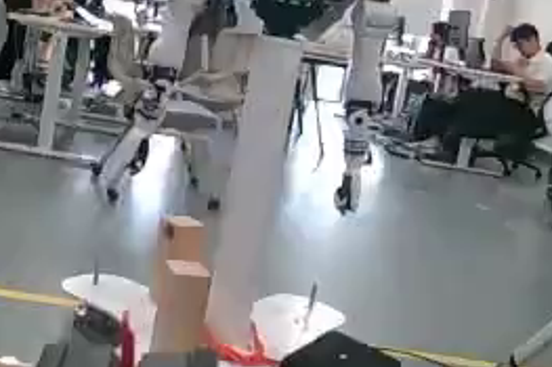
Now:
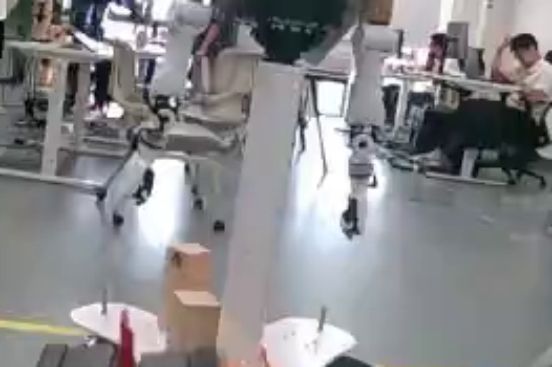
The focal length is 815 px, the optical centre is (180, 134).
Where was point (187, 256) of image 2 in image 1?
[180, 229]
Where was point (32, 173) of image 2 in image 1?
[28, 146]
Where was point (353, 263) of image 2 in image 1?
[346, 243]
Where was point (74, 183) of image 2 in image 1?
[70, 158]
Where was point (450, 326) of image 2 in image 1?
[440, 309]
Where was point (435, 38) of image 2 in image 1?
[436, 27]
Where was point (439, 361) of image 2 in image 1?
[428, 343]
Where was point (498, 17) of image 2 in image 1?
[500, 8]
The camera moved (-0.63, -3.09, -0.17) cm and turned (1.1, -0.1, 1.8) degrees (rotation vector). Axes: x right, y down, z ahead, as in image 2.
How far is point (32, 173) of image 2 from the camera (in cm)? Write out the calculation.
Same point in image 1: (28, 146)
Lens distortion: small
Corrected for the turn = (28, 146) rotated by (-1.1, 0.1, -1.8) degrees = (30, 166)
Parallax in y = 166 − 173 = -7 px, too small to triangulate
Depth ≈ 468.4 cm
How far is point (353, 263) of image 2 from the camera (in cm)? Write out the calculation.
Same point in image 1: (346, 243)
Lens distortion: small
Corrected for the turn = (346, 243) rotated by (-1.1, 0.1, -1.8) degrees = (352, 254)
Parallax in y = 254 − 263 = -9 px, too small to triangulate
Depth ≈ 372.6 cm
